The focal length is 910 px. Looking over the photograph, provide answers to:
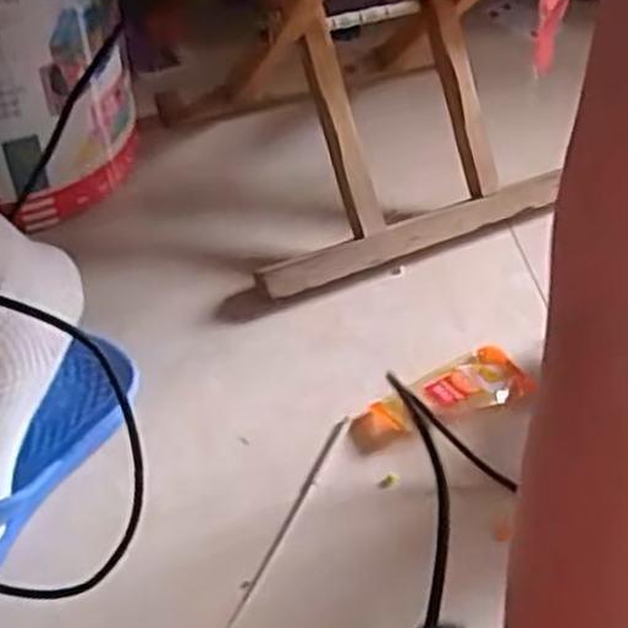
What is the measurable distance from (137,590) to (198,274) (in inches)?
9.69

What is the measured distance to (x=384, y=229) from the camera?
2.305ft

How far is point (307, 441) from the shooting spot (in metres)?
0.609

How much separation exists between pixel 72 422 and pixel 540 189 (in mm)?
426

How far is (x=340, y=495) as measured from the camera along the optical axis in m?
0.585

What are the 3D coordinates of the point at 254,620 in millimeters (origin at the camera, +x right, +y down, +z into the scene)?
(-33, 173, 528)

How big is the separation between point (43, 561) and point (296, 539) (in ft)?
0.512

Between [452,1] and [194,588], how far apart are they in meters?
0.475

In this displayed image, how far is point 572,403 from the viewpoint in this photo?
290 mm

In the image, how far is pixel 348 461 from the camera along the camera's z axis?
0.601m

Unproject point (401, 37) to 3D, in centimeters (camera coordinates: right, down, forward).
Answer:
(8.2, -25.9, 83.5)

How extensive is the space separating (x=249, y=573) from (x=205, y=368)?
0.509 feet

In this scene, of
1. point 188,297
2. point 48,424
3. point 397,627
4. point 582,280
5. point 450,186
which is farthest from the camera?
point 450,186

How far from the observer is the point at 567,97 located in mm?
934

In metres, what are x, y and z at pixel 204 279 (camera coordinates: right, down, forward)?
(-0.082, -0.027, 0.693)

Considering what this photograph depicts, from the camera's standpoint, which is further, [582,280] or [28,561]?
[28,561]

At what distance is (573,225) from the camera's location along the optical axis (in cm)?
26.9

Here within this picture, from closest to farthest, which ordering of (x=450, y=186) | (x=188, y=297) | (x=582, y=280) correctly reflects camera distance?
(x=582, y=280)
(x=188, y=297)
(x=450, y=186)

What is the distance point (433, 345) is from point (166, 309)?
0.198m

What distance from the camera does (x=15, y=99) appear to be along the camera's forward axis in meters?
0.654

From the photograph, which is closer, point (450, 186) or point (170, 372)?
point (170, 372)

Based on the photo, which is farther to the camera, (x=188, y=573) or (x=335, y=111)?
(x=335, y=111)

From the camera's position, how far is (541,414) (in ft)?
0.995
